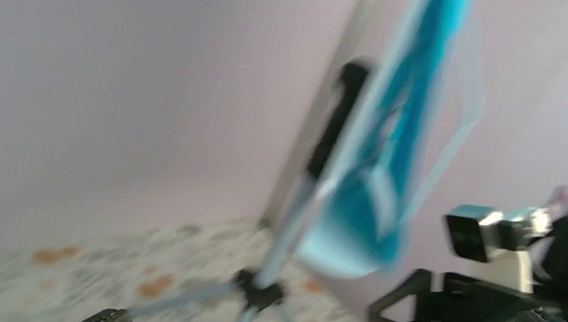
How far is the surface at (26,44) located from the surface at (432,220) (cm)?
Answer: 74.6
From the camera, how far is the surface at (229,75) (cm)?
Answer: 81.0
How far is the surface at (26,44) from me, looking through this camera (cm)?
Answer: 57.0
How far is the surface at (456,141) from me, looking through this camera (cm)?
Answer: 78.0
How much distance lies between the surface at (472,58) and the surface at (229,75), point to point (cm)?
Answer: 47.1
